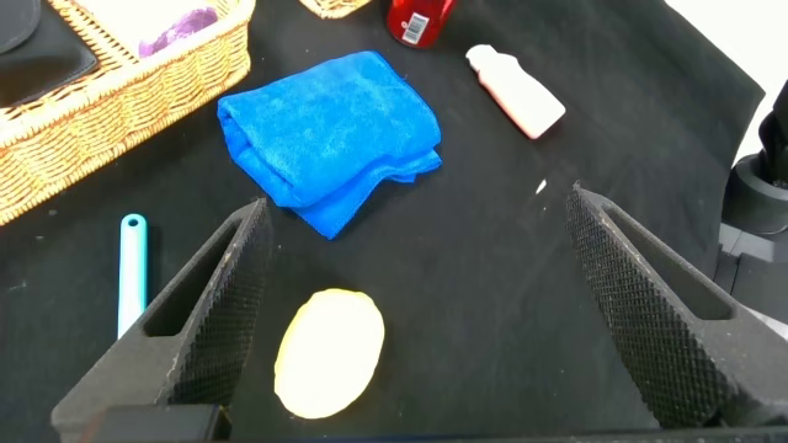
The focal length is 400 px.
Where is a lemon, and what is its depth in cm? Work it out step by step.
Position in the image: (328, 351)
Opposite edges: (309, 419), (348, 290)
Size in pixels = sqrt((348 - 309)^2 + (419 - 290)^2) = 135 px
Physical size ≈ 7.7 cm
Distance = focal length * physical size / size in pixels = 400 * 7.7 / 135 = 22.8 cm
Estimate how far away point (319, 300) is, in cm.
25.0
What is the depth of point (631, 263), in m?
0.090
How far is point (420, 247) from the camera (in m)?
0.323
